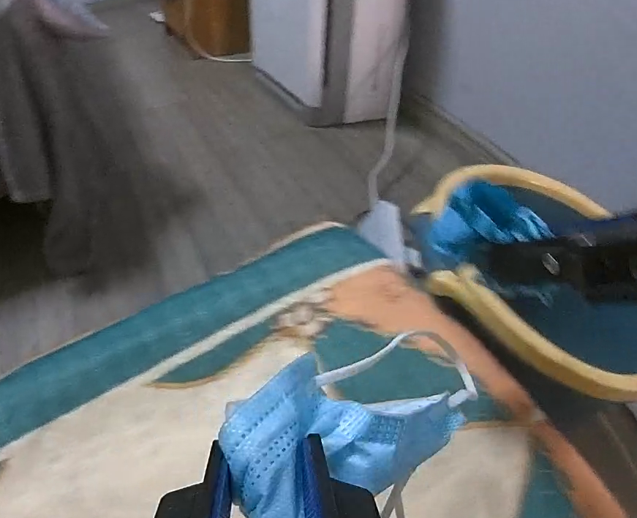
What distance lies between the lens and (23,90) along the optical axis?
0.468 metres

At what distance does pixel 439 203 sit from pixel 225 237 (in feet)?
1.457

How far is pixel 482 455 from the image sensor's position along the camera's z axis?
0.232m

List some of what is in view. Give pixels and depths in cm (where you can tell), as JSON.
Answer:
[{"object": "patterned rug", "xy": [93, 445], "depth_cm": 21.9}, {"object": "light blue face mask", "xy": [327, 438]}]

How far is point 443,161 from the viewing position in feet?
3.205

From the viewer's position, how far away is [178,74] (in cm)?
130.6

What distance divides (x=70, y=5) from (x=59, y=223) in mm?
345

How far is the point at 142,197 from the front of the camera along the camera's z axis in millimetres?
794

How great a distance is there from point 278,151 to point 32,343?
0.615 m

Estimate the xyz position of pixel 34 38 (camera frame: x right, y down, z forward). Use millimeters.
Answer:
(-363, -322, 469)

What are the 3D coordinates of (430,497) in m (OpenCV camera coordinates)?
(0.065, 0.127, 0.216)

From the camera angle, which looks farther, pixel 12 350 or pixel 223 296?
pixel 12 350

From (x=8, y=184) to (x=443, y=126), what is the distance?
0.897 metres

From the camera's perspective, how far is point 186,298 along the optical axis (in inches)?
11.54

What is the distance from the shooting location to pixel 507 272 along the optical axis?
0.566ft

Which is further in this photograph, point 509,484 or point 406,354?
point 406,354

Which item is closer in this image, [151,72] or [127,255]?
[127,255]

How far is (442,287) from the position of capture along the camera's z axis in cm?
30.0
